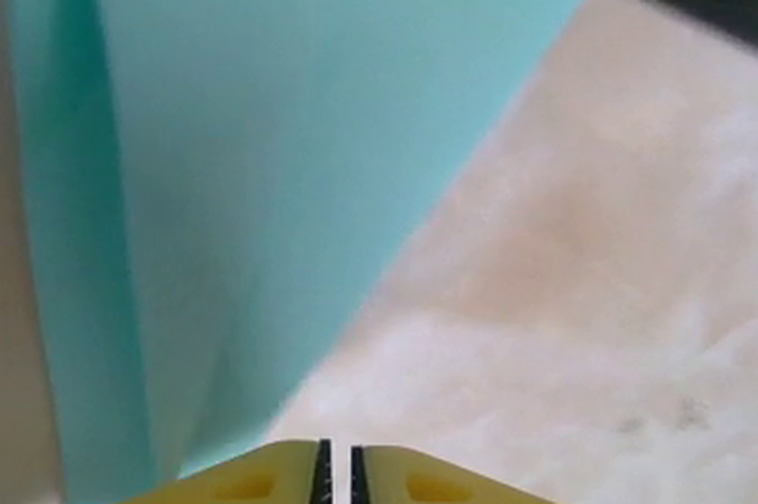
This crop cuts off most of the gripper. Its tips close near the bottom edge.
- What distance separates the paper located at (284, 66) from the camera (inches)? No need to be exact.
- 4 inches
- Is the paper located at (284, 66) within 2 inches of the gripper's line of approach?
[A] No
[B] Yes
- [B]
